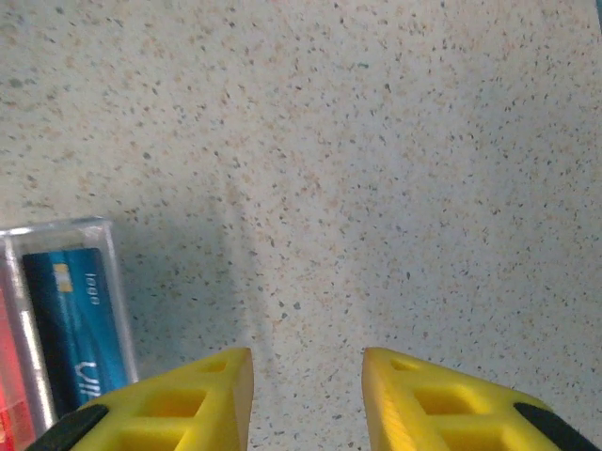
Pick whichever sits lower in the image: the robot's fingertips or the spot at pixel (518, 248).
The robot's fingertips are lower in the image.
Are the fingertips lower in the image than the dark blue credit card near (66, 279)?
Yes.
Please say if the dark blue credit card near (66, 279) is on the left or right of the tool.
Left for the dark blue credit card near (66, 279).
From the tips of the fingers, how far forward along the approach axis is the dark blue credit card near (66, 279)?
I'd say 45 millimeters.
